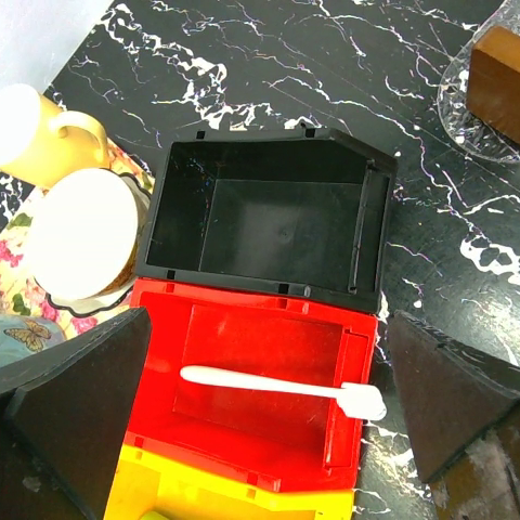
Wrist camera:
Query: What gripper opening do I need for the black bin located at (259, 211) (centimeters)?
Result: approximately 11.8 cm
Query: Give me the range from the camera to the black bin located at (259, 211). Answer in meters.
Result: approximately 0.384 m
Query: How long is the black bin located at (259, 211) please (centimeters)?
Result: approximately 17.9 cm
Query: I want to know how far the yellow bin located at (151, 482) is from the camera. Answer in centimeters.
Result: approximately 35.3 cm
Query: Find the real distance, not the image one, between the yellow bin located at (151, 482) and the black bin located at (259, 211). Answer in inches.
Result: approximately 9.9 in
